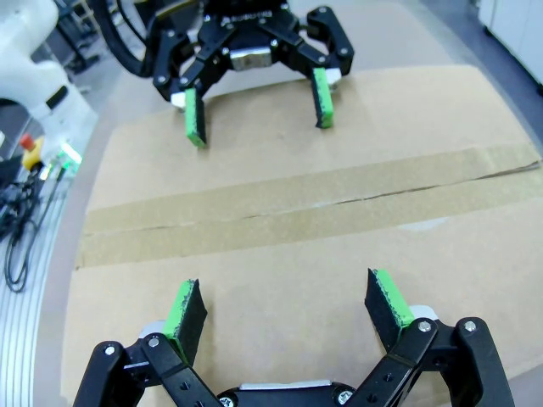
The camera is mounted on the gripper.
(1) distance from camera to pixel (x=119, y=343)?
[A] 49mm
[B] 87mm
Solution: [B] 87mm
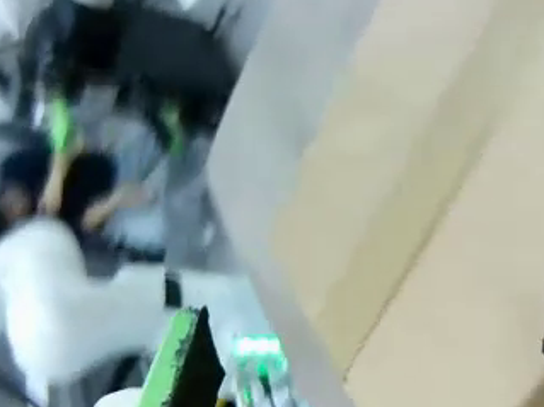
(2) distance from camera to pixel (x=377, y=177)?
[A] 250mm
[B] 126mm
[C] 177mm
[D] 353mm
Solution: [D] 353mm
